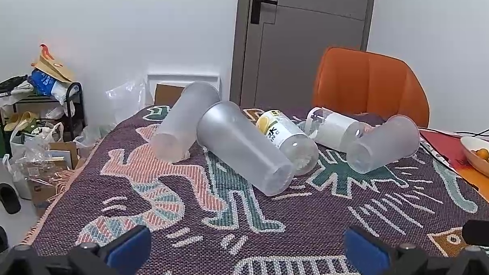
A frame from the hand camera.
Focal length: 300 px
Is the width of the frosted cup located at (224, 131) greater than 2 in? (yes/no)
yes
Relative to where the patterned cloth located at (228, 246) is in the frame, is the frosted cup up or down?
up
